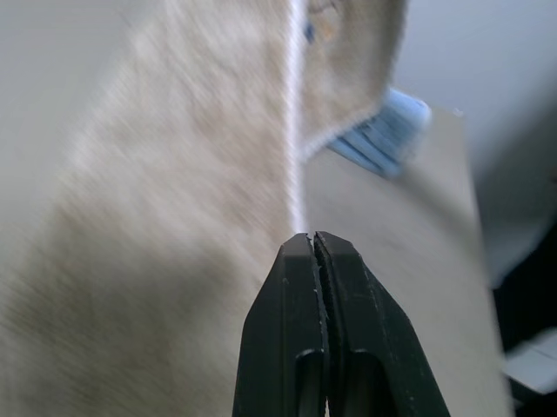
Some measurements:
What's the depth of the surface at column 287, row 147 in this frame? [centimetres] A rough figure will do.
About 16 centimetres
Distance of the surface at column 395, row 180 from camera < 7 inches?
No
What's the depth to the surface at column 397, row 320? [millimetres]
About 66 millimetres
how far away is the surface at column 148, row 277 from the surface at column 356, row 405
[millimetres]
About 120 millimetres
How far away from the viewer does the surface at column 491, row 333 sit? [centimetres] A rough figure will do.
About 24 centimetres
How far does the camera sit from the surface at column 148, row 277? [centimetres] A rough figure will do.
About 16 centimetres
